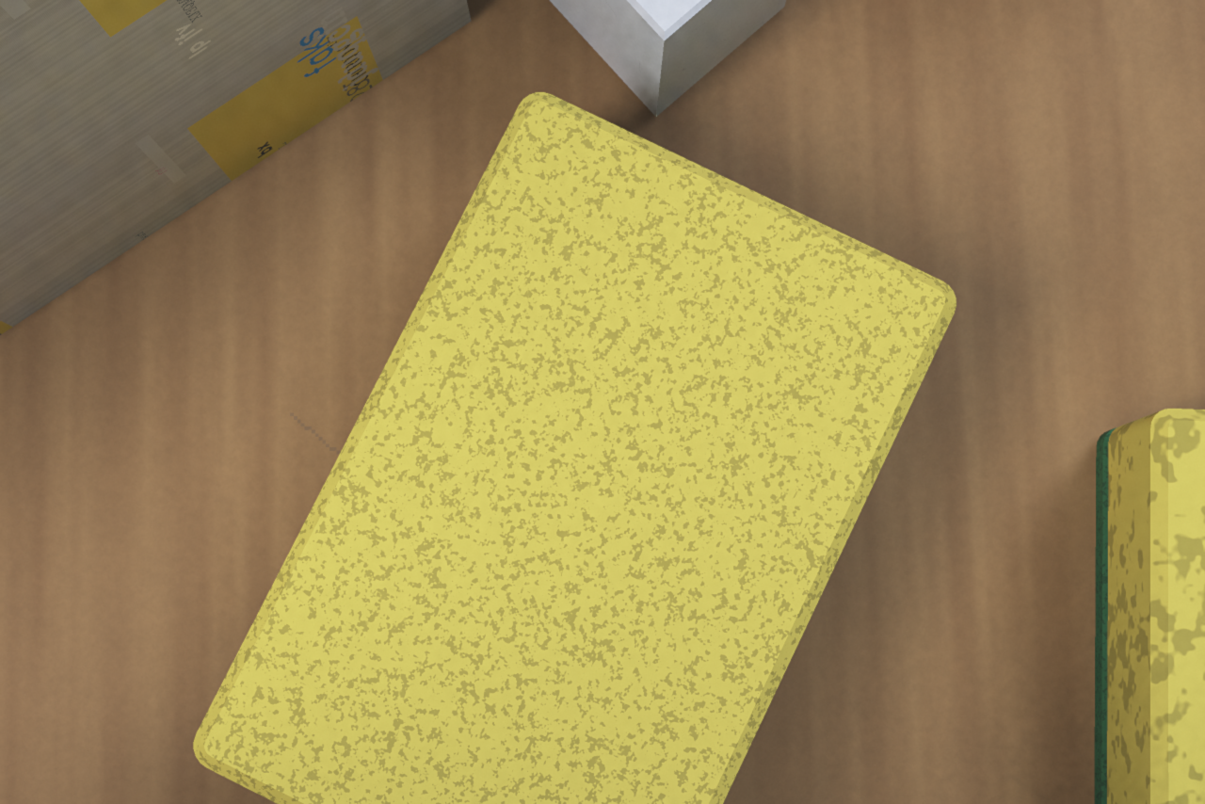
Say whether the sponge at column 582, row 492 is located less than 40 centimetres from the camera that shot this. Yes or no? -> yes
Need to know the nearer one: the spot at column 442, row 724 or the spot at column 1149, row 87. -> spot at column 442, row 724
What's the depth to the spot at column 822, row 268? In centimetres, please. Roughly is fine. Just the number. -> 25
Kindly provide the distance between the sponge at column 582, row 492 and the spot at column 316, row 755. In centimetres, please. Roughly is fine. Just the number. -> 5
